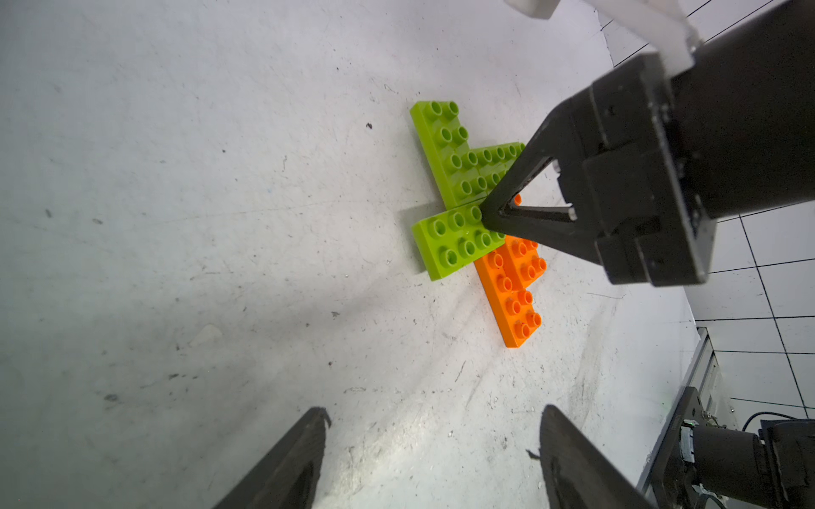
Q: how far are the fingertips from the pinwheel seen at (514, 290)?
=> ~12.3 centimetres.
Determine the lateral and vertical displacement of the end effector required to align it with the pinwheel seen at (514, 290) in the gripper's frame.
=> Right: 6.5 centimetres / down: 2.1 centimetres.
